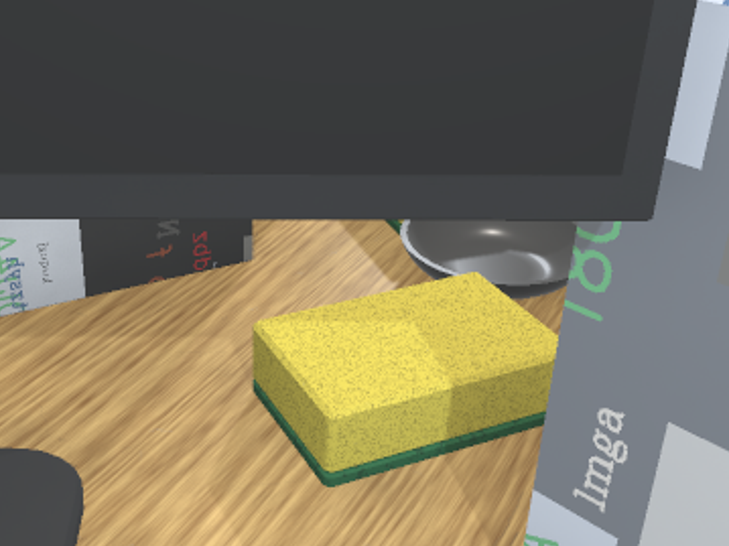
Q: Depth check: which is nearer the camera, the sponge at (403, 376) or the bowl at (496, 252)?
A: the sponge
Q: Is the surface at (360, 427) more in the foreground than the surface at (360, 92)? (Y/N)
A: N
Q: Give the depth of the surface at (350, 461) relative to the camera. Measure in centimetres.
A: around 37.9 centimetres
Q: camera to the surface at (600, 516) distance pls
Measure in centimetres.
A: around 31.0 centimetres
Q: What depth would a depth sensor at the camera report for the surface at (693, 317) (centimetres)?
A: around 26.8 centimetres
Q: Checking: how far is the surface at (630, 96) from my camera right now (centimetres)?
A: around 23.5 centimetres
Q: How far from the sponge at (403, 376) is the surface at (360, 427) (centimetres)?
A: around 2.6 centimetres
